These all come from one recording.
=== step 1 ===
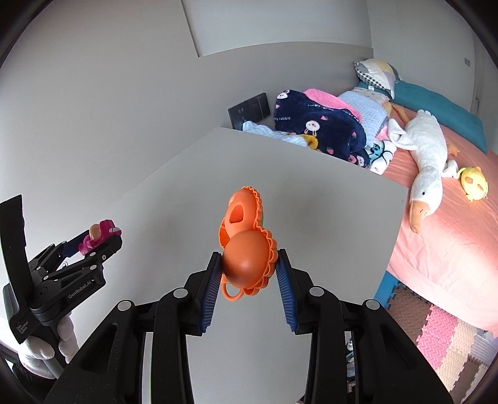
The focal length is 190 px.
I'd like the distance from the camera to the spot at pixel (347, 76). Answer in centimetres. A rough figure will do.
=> approximately 102cm
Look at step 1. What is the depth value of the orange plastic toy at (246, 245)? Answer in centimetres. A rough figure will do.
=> approximately 11cm
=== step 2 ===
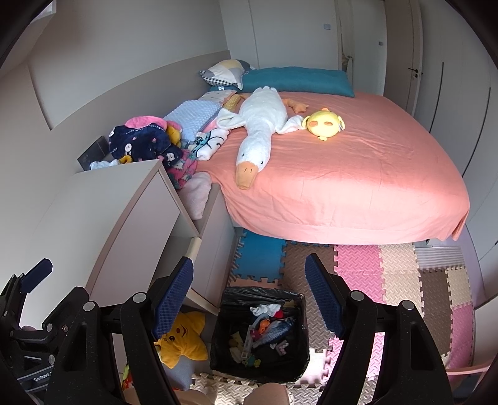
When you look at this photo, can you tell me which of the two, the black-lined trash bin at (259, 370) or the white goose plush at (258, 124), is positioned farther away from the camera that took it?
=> the white goose plush
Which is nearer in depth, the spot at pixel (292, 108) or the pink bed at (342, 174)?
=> the pink bed at (342, 174)
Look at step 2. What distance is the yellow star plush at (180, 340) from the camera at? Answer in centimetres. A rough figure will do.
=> approximately 68cm
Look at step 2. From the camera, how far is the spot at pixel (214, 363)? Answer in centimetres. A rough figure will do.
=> approximately 51cm
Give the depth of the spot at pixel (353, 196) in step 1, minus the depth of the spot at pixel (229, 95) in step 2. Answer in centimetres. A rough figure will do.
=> -110cm
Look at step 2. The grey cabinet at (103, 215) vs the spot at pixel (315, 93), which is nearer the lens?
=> the grey cabinet at (103, 215)
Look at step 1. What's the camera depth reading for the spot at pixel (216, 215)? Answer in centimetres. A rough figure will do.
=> approximately 29cm
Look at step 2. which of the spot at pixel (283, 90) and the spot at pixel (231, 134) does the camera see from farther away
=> the spot at pixel (283, 90)
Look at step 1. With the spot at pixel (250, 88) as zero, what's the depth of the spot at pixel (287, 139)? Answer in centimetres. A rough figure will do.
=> approximately -7cm
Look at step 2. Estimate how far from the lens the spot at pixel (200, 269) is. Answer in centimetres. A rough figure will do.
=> approximately 65cm
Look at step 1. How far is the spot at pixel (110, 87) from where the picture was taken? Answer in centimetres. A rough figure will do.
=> approximately 25cm
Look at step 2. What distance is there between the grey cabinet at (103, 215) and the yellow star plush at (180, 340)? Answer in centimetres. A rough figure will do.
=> approximately 69cm
